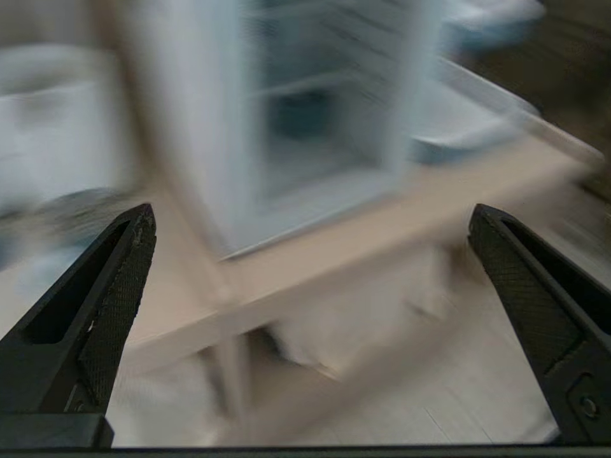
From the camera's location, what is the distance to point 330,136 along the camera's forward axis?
0.864 meters

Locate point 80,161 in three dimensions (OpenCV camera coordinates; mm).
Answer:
(-377, -114, 672)

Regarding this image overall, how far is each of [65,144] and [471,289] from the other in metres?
1.168

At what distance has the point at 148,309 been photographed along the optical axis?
60.8 centimetres

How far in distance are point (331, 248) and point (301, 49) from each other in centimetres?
38.7

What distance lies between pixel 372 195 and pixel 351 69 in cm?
23.4

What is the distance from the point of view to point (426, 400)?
57.71 inches

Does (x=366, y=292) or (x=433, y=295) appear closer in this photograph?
(x=366, y=292)

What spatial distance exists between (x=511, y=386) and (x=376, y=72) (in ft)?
4.337

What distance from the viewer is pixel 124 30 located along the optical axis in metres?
0.677

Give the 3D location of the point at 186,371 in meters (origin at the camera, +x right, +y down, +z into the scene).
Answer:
(-0.263, 0.315, 0.898)

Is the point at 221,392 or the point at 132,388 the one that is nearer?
the point at 132,388

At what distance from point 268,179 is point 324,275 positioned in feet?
0.649

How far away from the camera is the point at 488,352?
1604 millimetres

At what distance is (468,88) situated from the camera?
1.109 m

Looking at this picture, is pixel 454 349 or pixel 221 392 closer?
pixel 221 392

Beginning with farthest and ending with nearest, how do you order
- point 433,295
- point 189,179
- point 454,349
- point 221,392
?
1. point 454,349
2. point 433,295
3. point 221,392
4. point 189,179

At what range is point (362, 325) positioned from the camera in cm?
108.4

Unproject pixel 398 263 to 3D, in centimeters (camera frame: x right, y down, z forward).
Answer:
(17.8, 6.5, 81.0)

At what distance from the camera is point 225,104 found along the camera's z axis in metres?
0.496

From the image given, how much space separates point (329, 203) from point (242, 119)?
26.2cm

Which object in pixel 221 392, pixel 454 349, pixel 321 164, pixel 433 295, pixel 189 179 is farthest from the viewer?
pixel 454 349

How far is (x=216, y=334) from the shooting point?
0.664 metres
